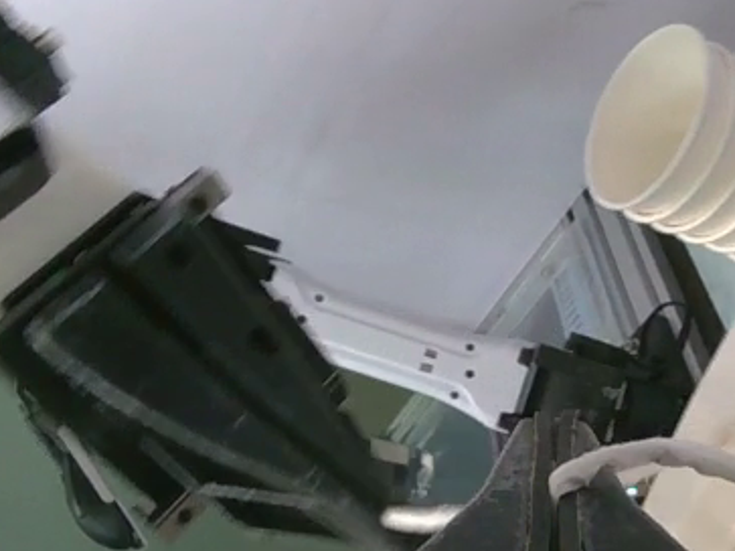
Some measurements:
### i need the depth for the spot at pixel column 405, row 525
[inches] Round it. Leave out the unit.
10

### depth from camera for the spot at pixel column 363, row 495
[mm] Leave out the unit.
250

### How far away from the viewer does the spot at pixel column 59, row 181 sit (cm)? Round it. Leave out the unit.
26

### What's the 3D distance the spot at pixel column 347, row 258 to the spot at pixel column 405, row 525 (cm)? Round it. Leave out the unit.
70

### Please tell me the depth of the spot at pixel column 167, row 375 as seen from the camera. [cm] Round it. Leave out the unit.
25

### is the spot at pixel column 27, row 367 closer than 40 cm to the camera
Yes.

